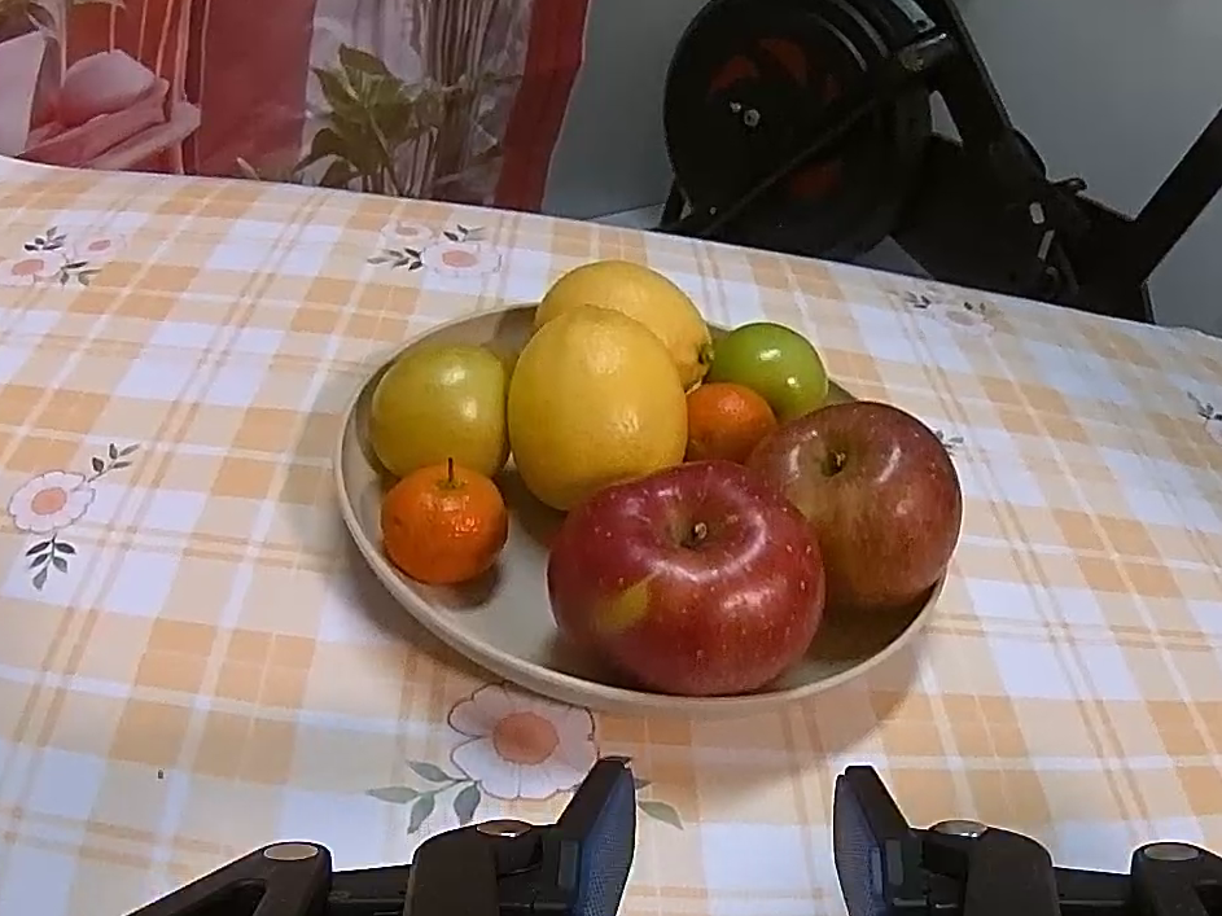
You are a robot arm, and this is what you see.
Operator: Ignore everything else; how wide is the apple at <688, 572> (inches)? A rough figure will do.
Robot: 3in
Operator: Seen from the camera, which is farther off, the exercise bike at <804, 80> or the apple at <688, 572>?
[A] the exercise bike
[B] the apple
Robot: [A] the exercise bike
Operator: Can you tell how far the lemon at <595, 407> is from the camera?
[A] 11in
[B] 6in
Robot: [A] 11in
